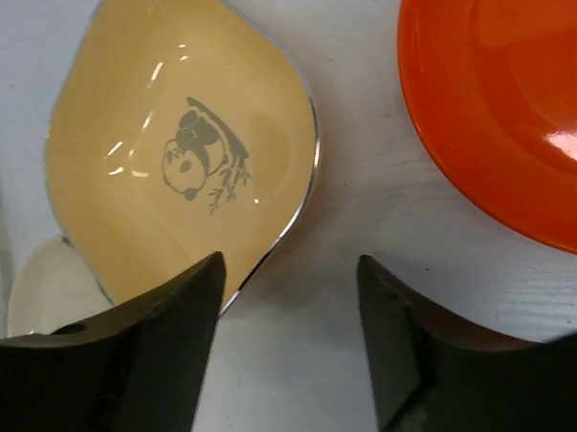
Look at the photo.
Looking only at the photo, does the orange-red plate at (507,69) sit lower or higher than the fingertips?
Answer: higher
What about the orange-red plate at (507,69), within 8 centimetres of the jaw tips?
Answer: no
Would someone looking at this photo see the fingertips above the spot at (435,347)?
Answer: yes
